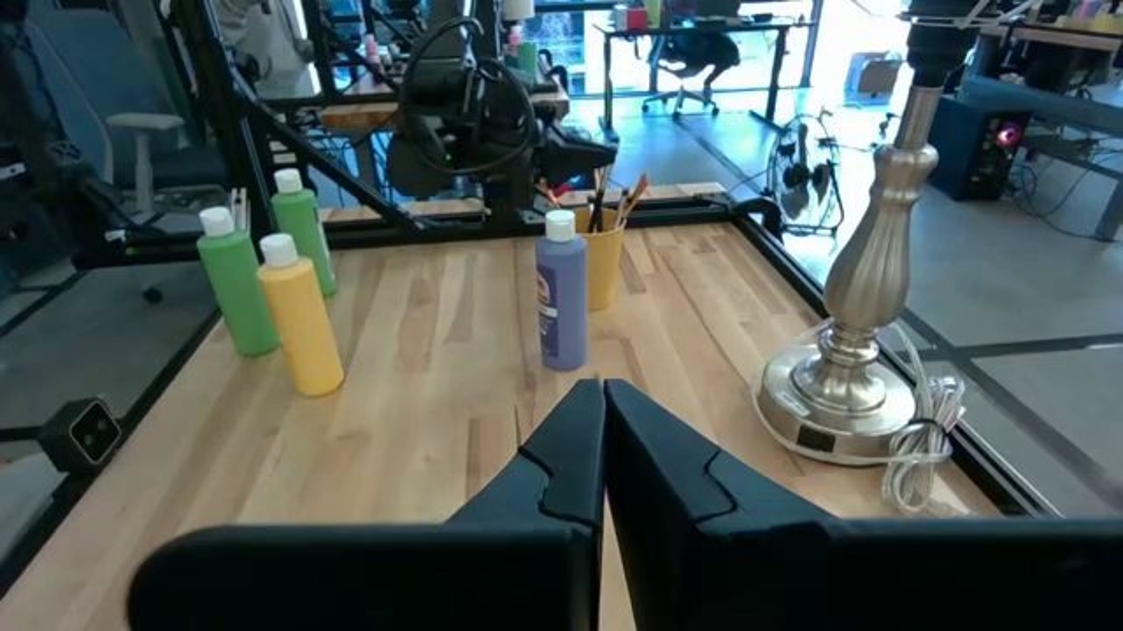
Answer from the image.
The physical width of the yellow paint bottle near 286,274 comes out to 0.045 m.
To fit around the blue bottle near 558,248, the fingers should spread 0.044 m.
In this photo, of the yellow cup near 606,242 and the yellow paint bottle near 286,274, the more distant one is the yellow cup.
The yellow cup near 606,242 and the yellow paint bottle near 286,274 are 0.327 m apart.
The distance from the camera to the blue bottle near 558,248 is 0.528 m.
